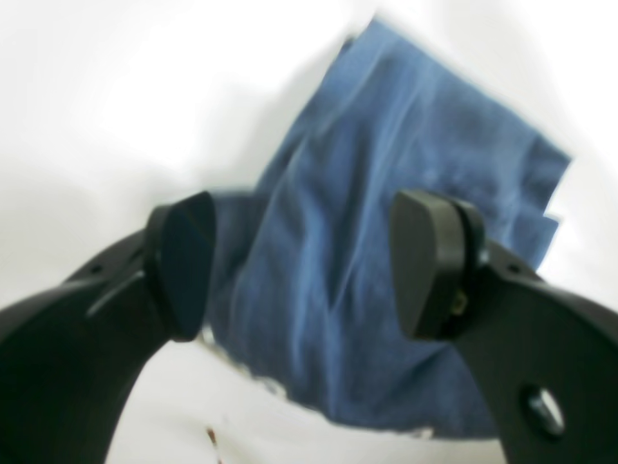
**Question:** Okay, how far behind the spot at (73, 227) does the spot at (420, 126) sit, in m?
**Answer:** 0.035 meters

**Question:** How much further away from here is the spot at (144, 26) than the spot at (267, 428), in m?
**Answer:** 0.050 meters

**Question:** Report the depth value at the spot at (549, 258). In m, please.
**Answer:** 0.257 meters

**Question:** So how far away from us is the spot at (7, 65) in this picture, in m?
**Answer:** 0.235 meters

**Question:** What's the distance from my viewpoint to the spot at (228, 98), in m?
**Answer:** 0.251 meters

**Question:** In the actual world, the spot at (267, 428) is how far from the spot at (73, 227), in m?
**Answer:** 0.171 meters

